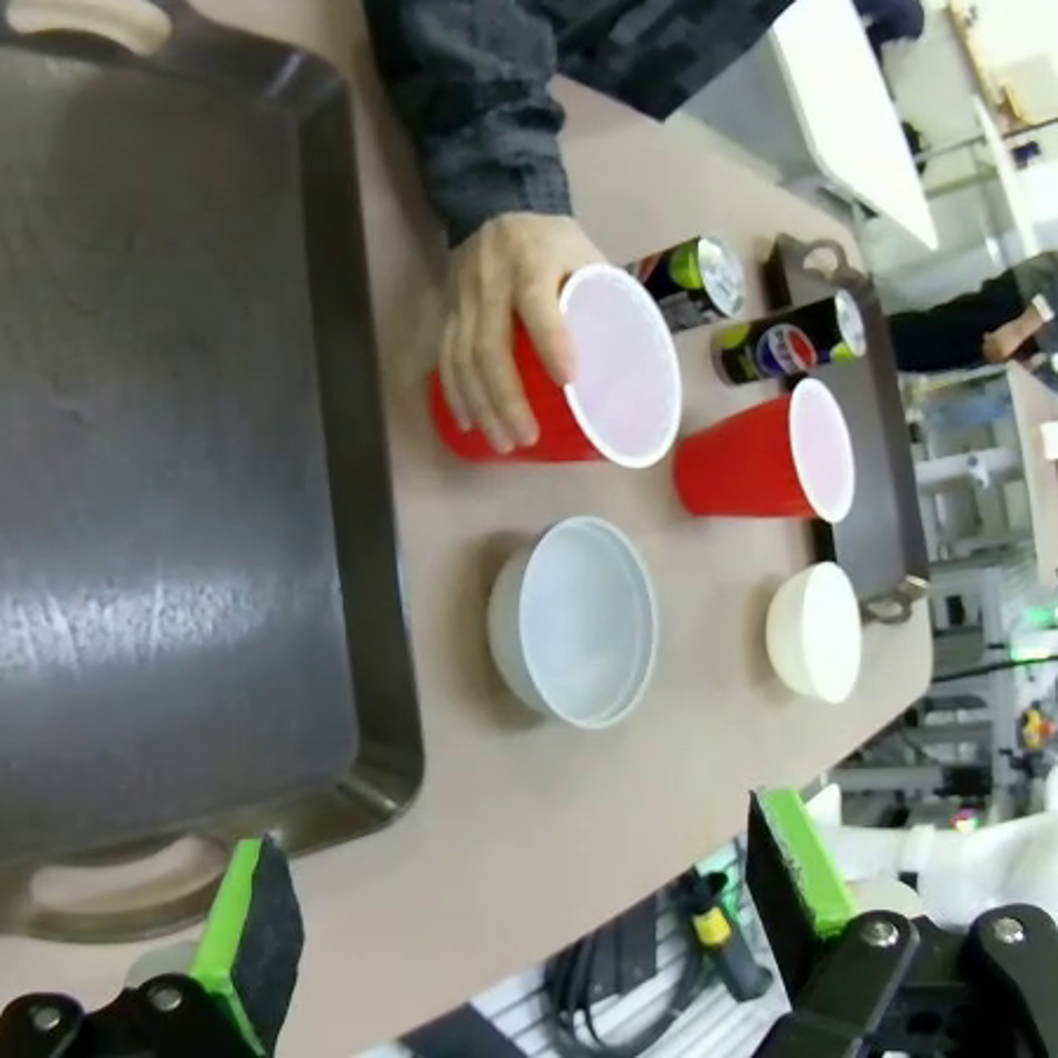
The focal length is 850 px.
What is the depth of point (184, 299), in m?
0.357
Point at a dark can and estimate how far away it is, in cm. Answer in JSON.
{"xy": [814, 335], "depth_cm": 61.7}
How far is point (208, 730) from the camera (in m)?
0.336
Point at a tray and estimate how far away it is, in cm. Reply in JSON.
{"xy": [67, 610], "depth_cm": 30.2}
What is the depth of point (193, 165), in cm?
36.8
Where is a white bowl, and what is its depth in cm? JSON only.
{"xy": [574, 628], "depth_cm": 48.8}
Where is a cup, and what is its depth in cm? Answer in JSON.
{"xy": [777, 459], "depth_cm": 53.0}
